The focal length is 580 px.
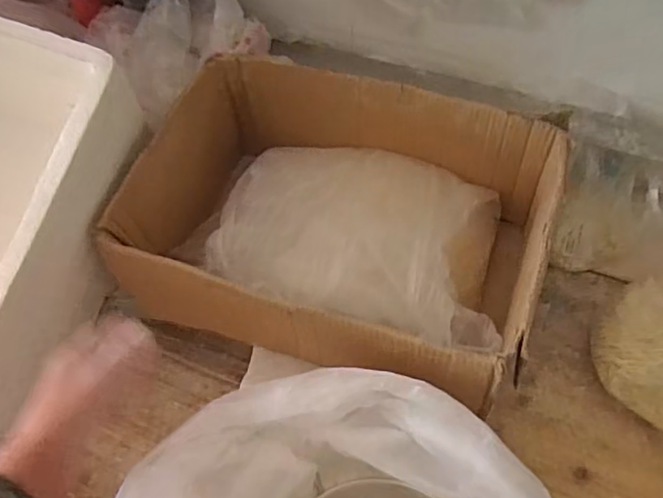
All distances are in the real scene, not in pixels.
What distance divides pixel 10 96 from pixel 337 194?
51.0 cm

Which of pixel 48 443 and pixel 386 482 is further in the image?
pixel 386 482

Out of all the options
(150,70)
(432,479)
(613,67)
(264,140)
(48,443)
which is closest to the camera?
(48,443)

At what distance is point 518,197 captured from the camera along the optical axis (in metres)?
0.827

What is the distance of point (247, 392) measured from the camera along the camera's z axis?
21.96 inches

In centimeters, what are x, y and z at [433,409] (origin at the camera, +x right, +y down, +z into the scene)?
(9.5, 14.9, 53.5)

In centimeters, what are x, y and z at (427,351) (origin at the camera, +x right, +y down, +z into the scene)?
(10.0, 10.7, 60.1)

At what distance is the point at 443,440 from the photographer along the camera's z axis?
20.81 inches

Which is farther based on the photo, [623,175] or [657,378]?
[623,175]

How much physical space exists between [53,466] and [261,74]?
1.917 feet

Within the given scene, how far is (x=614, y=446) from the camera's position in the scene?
2.343ft

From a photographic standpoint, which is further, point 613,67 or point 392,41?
point 392,41

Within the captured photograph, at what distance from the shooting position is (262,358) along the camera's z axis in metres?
0.755

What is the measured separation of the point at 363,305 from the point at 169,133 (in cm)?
34.1

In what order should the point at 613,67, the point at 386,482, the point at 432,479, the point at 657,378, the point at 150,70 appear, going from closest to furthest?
the point at 432,479, the point at 386,482, the point at 657,378, the point at 613,67, the point at 150,70

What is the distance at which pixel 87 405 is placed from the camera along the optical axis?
0.464 metres

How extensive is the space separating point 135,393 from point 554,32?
28.88 inches

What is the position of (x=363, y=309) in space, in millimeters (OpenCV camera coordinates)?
(41, 75, 721)

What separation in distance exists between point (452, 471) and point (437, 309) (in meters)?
0.215

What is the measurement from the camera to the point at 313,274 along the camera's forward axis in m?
0.714

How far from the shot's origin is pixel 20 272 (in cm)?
59.7

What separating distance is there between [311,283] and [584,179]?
0.421 meters

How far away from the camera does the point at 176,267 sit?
2.271 ft
